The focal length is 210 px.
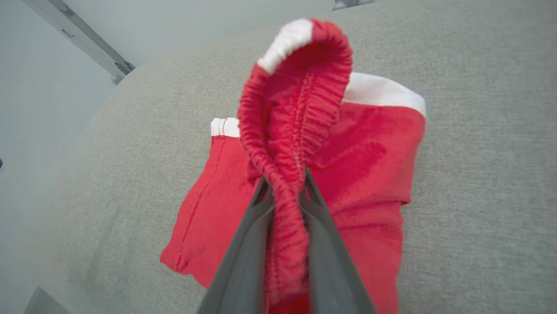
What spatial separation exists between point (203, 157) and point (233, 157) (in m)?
0.057

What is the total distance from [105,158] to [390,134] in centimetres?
40.4

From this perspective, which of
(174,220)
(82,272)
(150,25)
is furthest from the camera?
(150,25)

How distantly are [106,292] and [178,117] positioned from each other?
0.748 ft

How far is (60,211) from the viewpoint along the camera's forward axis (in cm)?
33.1

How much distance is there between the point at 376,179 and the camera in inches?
4.89

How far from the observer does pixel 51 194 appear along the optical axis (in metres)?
0.373

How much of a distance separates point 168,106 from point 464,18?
39.7 centimetres

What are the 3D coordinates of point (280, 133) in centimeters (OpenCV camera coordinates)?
(0.1, -1.0, 9.6)

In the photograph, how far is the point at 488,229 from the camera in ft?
0.424

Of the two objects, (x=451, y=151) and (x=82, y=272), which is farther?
(x=82, y=272)

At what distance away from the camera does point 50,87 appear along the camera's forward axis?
716 millimetres

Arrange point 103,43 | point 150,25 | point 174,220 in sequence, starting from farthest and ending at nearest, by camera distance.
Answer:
point 103,43
point 150,25
point 174,220

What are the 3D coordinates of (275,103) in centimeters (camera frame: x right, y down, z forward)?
(-0.1, -2.4, 9.8)

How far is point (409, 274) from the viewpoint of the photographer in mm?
135

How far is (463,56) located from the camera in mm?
192

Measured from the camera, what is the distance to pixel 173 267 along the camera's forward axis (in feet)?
0.593

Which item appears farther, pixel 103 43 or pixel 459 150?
pixel 103 43

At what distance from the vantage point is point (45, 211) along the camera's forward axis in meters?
0.355

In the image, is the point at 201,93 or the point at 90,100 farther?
the point at 90,100

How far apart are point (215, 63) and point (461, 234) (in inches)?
14.76

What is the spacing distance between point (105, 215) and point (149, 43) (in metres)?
0.855

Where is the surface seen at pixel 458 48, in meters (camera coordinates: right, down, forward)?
(0.174, -0.105, 0.199)
